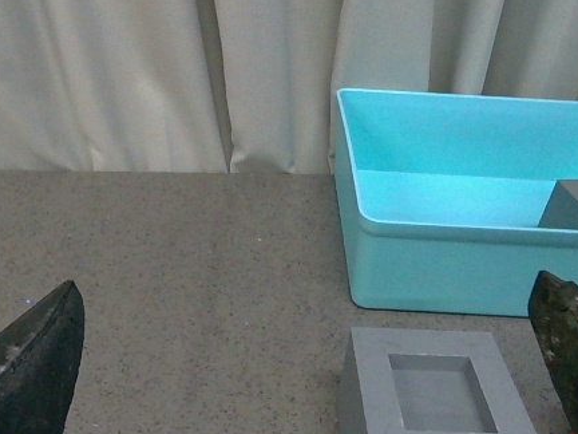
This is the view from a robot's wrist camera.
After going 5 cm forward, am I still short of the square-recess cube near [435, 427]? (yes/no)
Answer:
Yes.
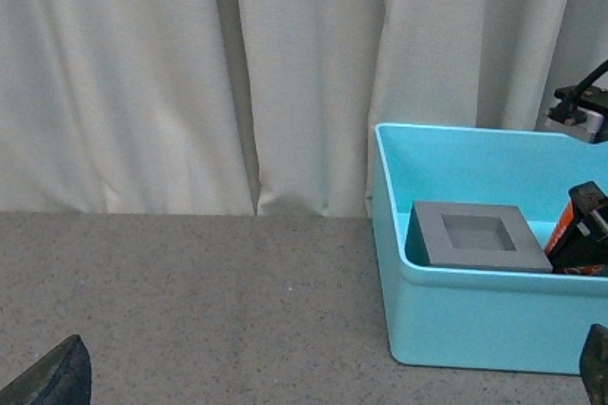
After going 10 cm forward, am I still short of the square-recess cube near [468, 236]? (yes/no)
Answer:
Yes.
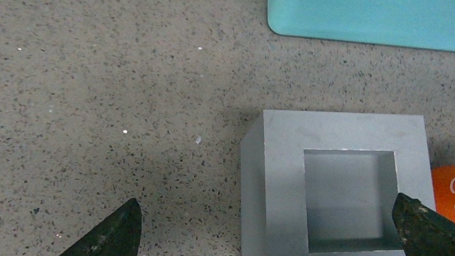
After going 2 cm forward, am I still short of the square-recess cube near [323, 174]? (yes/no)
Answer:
Yes.
